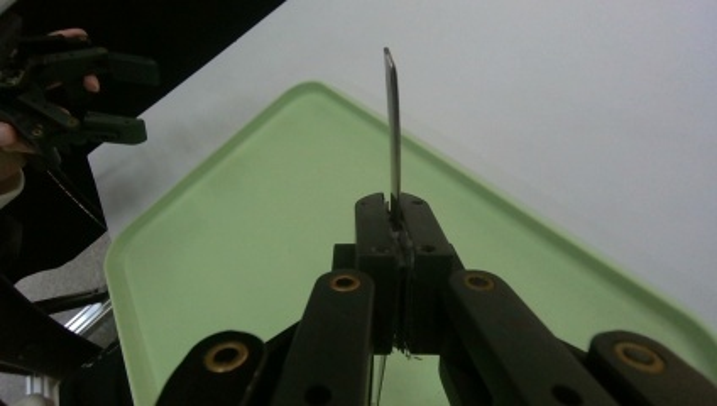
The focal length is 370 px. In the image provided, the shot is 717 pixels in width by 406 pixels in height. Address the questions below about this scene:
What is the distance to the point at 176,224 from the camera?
35.1 cm

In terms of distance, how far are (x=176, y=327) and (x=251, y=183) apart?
13.4 cm

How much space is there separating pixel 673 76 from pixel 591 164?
86 millimetres

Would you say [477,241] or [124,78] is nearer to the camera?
[477,241]

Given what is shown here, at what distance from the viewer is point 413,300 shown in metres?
0.080

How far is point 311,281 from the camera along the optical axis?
262 mm

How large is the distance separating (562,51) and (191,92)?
429 mm

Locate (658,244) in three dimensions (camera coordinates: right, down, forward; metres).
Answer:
(0.162, 0.023, 0.197)

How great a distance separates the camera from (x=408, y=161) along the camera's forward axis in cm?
28.4

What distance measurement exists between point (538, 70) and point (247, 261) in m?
0.275

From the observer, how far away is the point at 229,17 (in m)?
1.023

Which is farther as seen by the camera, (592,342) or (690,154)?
(690,154)

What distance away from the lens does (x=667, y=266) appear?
190 mm

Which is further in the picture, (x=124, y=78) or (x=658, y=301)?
(x=124, y=78)

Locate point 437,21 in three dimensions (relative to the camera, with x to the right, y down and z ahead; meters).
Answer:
(0.080, -0.182, 0.367)

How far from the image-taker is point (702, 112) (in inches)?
8.80

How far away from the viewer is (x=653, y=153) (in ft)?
0.728

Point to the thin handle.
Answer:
[393, 127]
